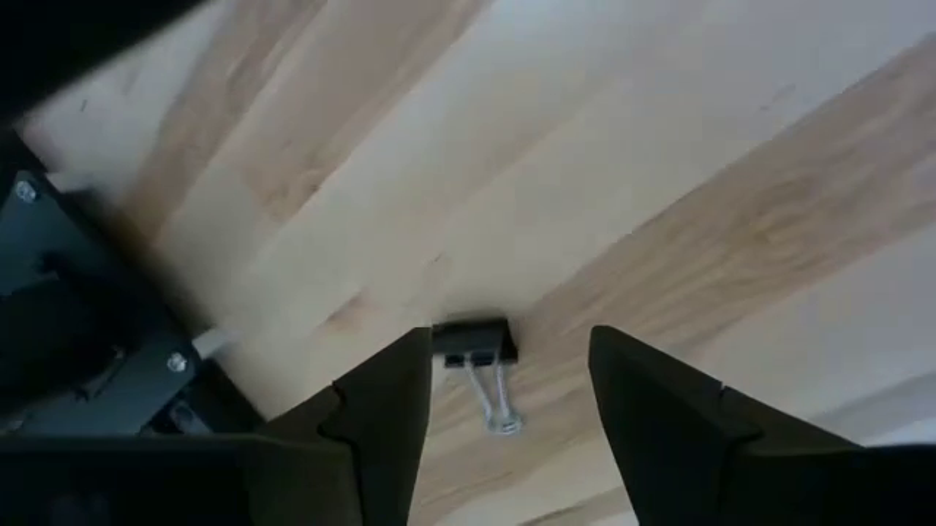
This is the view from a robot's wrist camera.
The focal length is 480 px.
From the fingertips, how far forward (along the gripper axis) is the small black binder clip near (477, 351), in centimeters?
~6.8 cm
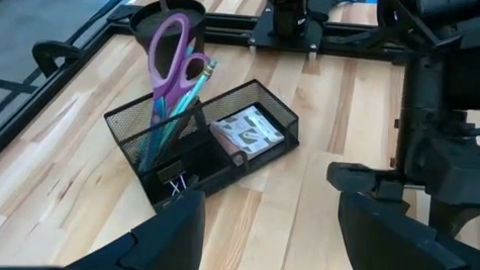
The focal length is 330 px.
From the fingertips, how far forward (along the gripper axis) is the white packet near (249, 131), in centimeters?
~33.5 cm
